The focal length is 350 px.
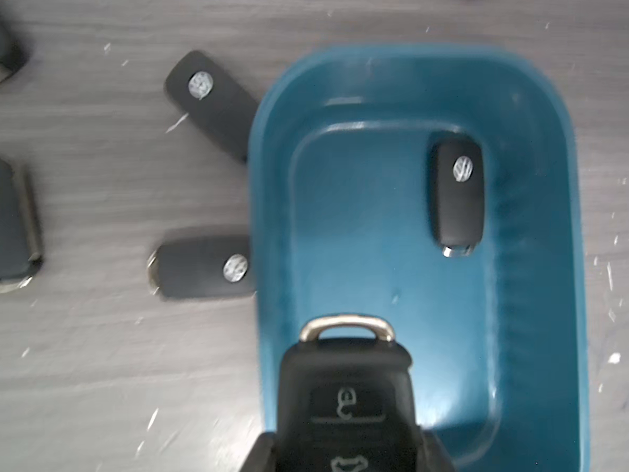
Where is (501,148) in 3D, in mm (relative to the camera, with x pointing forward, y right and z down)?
(210, 115, -49)

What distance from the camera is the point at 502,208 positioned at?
0.713 ft

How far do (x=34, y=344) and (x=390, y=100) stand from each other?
0.819 ft

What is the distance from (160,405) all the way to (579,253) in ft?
0.824

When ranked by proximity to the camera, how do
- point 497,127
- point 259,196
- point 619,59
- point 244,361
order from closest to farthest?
point 259,196 → point 497,127 → point 244,361 → point 619,59

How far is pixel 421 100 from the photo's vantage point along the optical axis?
8.17 inches

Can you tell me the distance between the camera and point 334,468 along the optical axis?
6.5 centimetres

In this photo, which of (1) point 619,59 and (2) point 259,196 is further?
(1) point 619,59

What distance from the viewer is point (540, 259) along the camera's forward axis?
0.625ft

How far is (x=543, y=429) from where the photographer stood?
0.187 meters

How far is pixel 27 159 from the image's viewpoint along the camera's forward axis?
22.3cm

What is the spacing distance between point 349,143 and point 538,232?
0.122m

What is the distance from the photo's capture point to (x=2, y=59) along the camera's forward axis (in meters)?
0.212

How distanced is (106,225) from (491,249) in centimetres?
24.3

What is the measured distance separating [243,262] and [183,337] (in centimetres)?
6.1

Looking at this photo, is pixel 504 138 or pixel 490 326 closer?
pixel 504 138

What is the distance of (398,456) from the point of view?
66 millimetres

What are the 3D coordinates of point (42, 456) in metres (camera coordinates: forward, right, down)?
(0.215, -0.160, 0.123)

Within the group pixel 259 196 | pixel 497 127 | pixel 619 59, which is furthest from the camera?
pixel 619 59

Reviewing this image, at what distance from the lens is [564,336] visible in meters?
0.174

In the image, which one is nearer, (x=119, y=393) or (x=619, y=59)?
(x=119, y=393)

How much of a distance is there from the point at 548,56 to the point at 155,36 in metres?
0.265

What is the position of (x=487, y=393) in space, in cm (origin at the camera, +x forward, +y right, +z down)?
(23.0, 11.9, 10.1)
